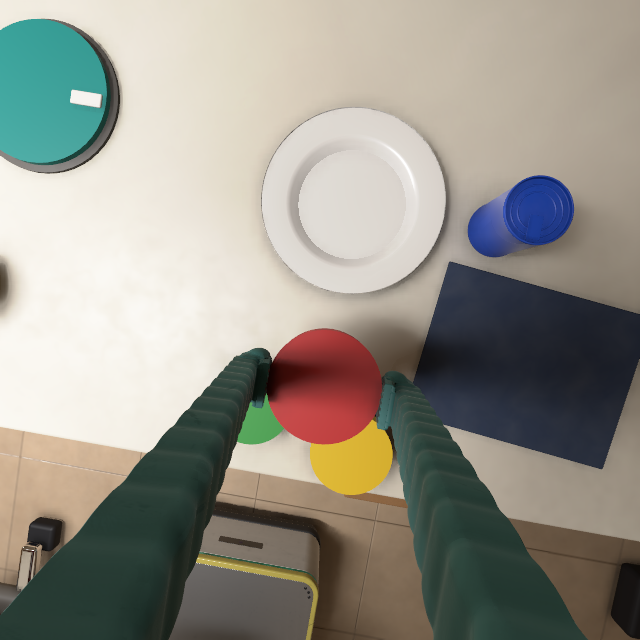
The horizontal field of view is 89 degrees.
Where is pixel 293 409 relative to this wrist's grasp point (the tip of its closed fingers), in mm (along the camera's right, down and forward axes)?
(-27, 17, -14)

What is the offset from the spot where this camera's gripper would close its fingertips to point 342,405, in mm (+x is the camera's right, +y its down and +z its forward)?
(16, 13, -15)

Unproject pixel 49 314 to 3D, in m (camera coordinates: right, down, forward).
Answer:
(-0.350, -0.007, 0.420)

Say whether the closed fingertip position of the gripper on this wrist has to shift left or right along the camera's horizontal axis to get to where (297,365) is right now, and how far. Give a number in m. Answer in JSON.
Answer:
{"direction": "left", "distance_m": 0.023}

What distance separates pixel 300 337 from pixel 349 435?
0.313ft

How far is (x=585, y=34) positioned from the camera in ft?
1.281

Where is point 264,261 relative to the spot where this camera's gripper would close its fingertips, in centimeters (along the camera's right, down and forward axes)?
(-7.4, -13.5, 11.4)

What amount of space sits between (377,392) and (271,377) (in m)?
0.093

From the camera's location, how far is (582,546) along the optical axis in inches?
46.81

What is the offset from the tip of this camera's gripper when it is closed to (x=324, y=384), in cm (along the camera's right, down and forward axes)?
(0.0, -0.5, -1.6)

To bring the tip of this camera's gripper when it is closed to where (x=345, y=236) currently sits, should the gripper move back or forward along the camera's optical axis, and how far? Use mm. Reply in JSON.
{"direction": "forward", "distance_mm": 106}

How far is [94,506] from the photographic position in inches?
48.19

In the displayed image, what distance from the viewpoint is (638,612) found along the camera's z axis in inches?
43.53

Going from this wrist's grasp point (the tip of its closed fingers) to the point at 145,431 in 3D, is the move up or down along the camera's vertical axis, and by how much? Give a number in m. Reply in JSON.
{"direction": "down", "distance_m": 0.085}

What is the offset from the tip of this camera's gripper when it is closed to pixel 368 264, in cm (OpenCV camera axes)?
(5.6, -12.8, 9.8)

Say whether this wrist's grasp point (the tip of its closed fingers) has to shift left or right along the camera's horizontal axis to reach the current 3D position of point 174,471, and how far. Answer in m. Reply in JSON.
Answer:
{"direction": "left", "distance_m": 0.046}

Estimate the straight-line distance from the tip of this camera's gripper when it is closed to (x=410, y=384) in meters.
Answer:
0.077

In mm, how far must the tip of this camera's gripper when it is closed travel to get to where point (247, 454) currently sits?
196

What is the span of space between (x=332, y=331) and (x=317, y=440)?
96 millimetres

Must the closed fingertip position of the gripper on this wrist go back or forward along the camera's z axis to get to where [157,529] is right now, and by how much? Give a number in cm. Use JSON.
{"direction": "back", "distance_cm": 22.5}
